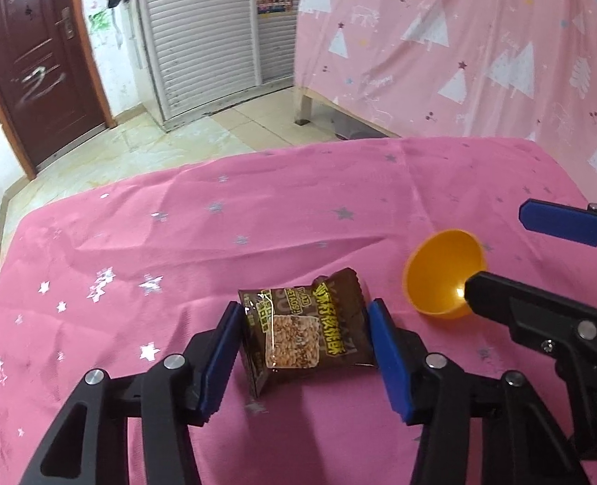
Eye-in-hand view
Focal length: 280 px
Between the surface at (102, 69) and the surface at (147, 61), what's closest to the camera?
Answer:
surface at (147, 61)
Has the surface at (303, 117) got more than 90 centimeters of space between it and the camera?
Answer:
yes
Which is nearest the camera out of the surface at (393, 122) and the surface at (223, 389)?
Answer:
surface at (223, 389)
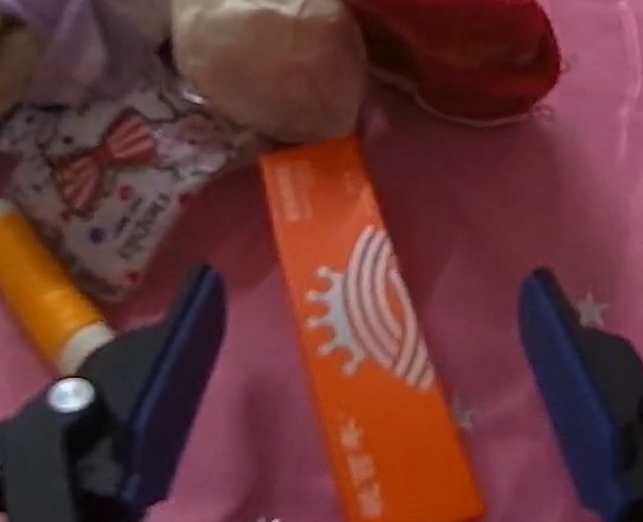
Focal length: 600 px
Between the surface at (103, 461) and the surface at (511, 487), what's closest to the camera?
Answer:
surface at (103, 461)
Has the surface at (369, 100) got more than 8.6 centimeters of space between it and the camera?
Answer:
yes
Which is nearest the camera out of the surface at (196, 223) and the surface at (365, 501)?
Answer:
surface at (365, 501)
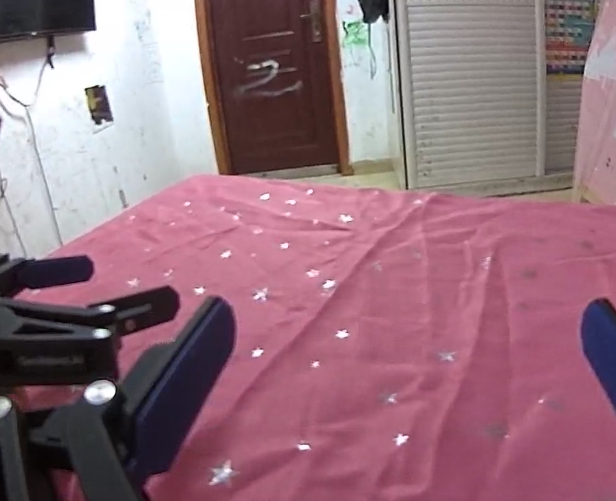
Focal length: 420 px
Between the surface at (379, 62) and the surface at (103, 64), what's closest to the camera?
Answer:
surface at (103, 64)
Has the surface at (556, 54) got more than 400 centimeters of space between it and the camera?
Answer:
no
Which is nearest the camera out of the surface at (288, 22) and the surface at (357, 474)?
Answer:
surface at (357, 474)
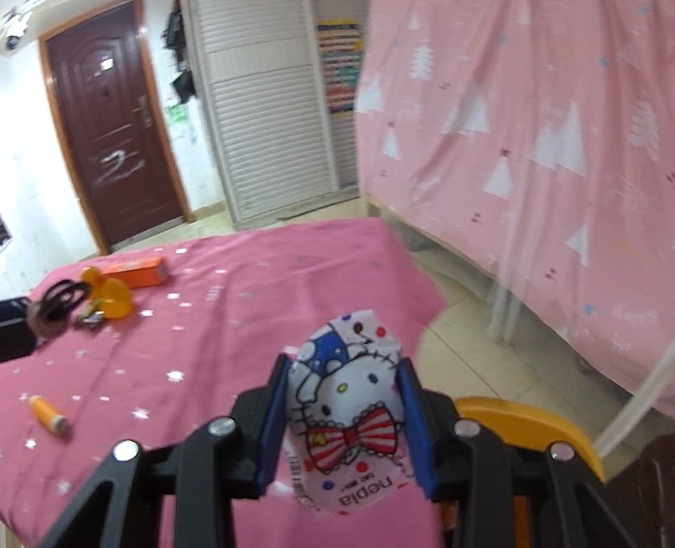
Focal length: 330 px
Between the surface at (441, 148) and the surface at (534, 364), what's closest to the camera?
Answer:
surface at (534, 364)
Has the surface at (414, 49) got more than 50 centimeters of space between it and the camera?
Answer:
yes
Which is nearest the camera out of the surface at (160, 392) and the surface at (187, 207)?
Answer:
surface at (160, 392)
